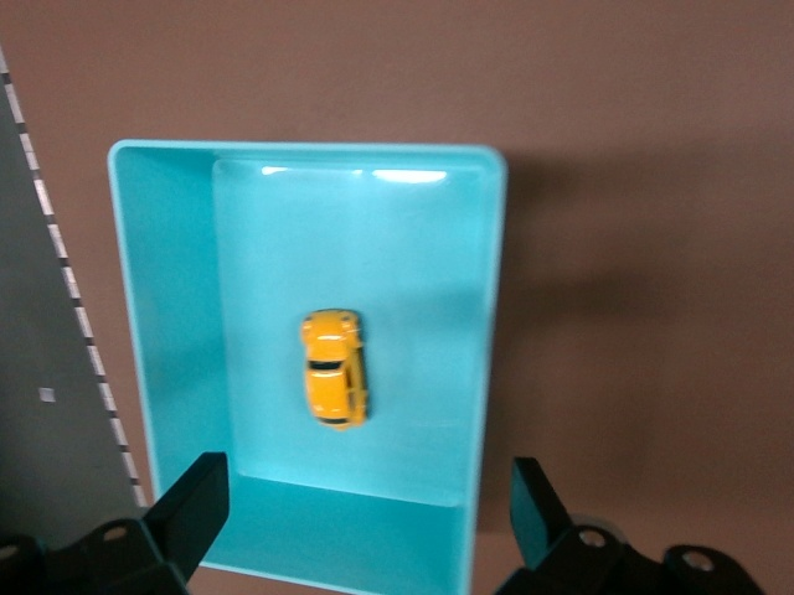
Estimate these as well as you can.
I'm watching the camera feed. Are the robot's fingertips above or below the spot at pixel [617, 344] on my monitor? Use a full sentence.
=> In the 2D image, the robot's fingertips are below the spot at pixel [617, 344].
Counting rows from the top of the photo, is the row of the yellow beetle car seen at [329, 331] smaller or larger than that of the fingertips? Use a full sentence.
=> The row number is smaller for the yellow beetle car seen at [329, 331].
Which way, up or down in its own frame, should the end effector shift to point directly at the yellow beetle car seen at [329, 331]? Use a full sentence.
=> In the tool frame, the vertical direction toward the yellow beetle car seen at [329, 331] is up.
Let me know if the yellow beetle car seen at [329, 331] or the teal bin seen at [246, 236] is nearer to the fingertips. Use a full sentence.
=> Weighing the yellow beetle car against the teal bin, the one closer to the hand is the yellow beetle car.
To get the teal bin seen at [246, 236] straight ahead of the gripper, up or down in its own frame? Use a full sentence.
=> In the tool frame, pointing straight at the teal bin seen at [246, 236] requires the gripper to move up.
